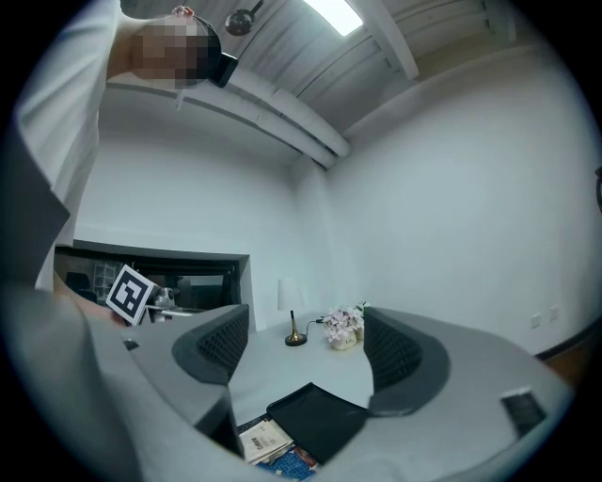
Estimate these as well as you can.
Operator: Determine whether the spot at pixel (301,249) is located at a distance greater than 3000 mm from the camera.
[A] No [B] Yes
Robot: A
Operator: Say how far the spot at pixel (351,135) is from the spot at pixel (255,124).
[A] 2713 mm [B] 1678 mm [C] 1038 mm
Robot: C
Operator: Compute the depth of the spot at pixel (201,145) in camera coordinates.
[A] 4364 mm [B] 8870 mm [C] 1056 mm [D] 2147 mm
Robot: C
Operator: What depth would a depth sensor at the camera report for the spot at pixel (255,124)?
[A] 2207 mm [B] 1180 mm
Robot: B
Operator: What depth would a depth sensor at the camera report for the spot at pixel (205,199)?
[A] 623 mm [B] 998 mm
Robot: B
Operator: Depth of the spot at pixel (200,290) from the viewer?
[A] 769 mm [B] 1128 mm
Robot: B
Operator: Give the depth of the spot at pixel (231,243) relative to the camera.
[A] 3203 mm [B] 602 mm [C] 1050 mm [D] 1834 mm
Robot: C
